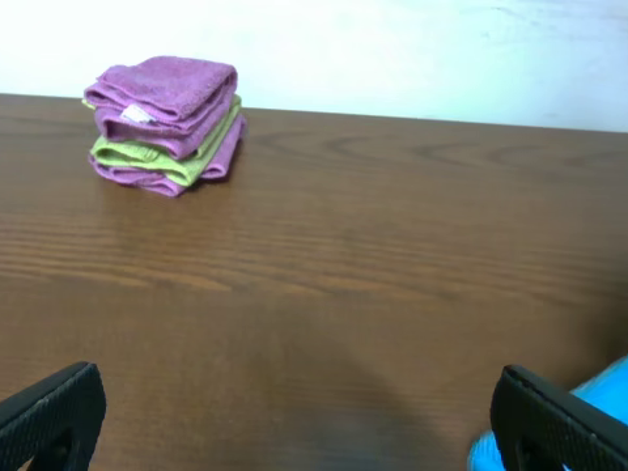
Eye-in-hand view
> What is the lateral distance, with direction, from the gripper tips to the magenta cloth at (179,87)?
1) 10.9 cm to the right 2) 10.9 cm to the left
2) 10.9 cm to the left
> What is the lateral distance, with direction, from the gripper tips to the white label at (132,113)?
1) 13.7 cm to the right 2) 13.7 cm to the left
2) 13.7 cm to the left
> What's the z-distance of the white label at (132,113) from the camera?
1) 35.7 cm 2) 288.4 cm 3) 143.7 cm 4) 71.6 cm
1) 35.7 cm
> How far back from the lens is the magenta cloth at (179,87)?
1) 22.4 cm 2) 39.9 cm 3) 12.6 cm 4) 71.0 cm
2) 39.9 cm
